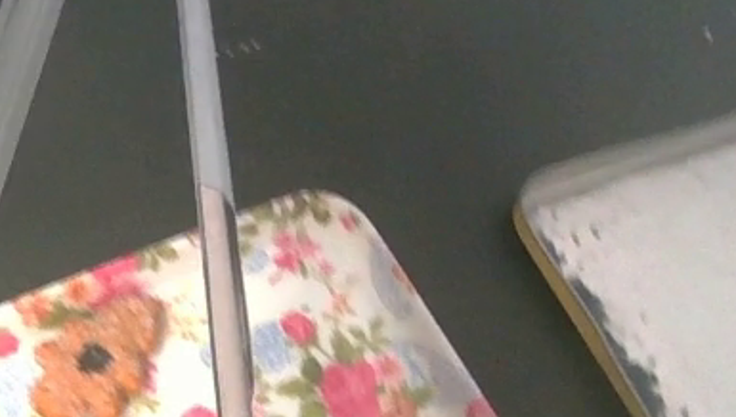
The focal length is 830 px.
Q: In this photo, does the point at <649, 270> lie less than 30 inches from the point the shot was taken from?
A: Yep
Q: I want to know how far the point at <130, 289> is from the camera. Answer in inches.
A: 11.7
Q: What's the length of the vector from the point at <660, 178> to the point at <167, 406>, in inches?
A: 9.8
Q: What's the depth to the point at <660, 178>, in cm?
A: 40.3
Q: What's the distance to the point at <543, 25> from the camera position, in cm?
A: 44.2
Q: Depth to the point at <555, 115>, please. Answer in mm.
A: 411
